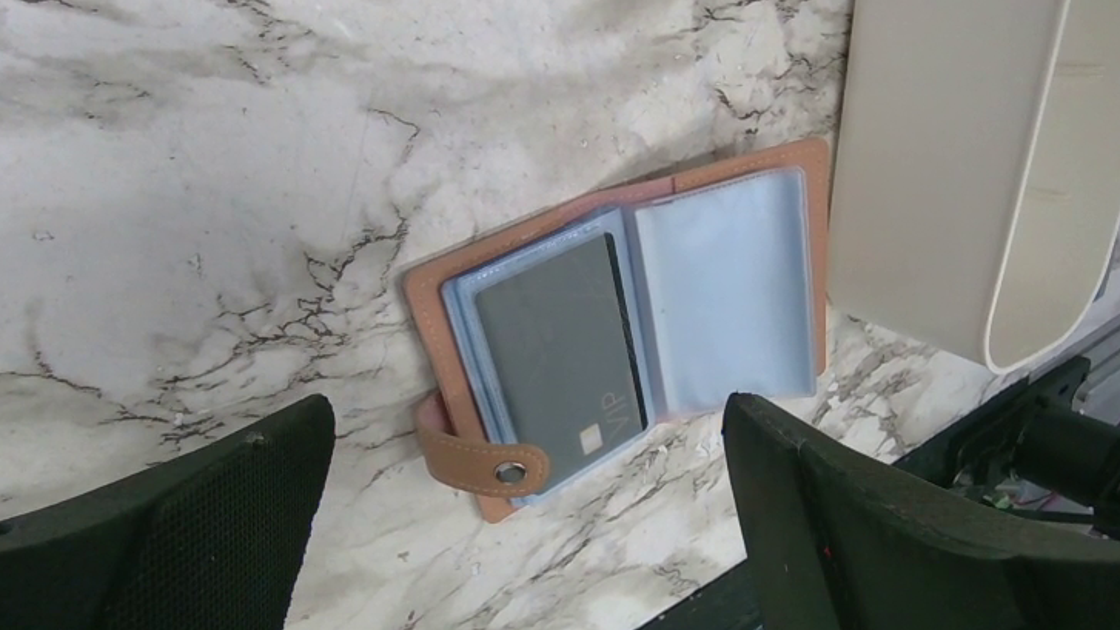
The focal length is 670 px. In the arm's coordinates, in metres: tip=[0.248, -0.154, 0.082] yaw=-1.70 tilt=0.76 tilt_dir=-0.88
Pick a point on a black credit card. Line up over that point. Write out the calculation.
Black credit card: at (552, 313)
Spot straight below the gripper: (414, 325)
Error right in the image ≈ 0.046 m
Error up in the image ≈ -0.003 m
Image right, in the arm's axes = (cos(yaw), sin(yaw)) = (cos(-1.70), sin(-1.70)) = (-0.129, -0.992)
Image up, in the arm's axes = (-sin(yaw), cos(yaw)) = (0.992, -0.129)
Move = error right × image right + error up × image up = 0.046 × (-0.129, -0.992) + (-0.003) × (0.992, -0.129) = (-0.009, -0.045) m
Target = tip + move = (0.248, -0.154) + (-0.009, -0.045) = (0.239, -0.199) m
Distance to move = √((-0.009)² + (-0.045)²) = 0.046 m
Already lined up (within 0.02 m)? 0.046 ≥ 0.02, so no
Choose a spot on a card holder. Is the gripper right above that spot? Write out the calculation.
Card holder: at (715, 228)
Spot straight below the gripper: (414, 325)
Error right in the image ≈ 0.103 m
Error up in the image ≈ 0.021 m
Image right, in the arm's axes = (cos(yaw), sin(yaw)) = (cos(-1.70), sin(-1.70)) = (-0.129, -0.992)
Image up, in the arm's axes = (-sin(yaw), cos(yaw)) = (0.992, -0.129)
Move = error right × image right + error up × image up = 0.103 × (-0.129, -0.992) + 0.021 × (0.992, -0.129) = (0.008, -0.105) m
Target = tip + move = (0.248, -0.154) + (0.008, -0.105) = (0.256, -0.259) m
Distance to move = √(0.008² + (-0.105)²) = 0.105 m
Lined up (within 0.02 m)? 0.105 ≥ 0.02, so no
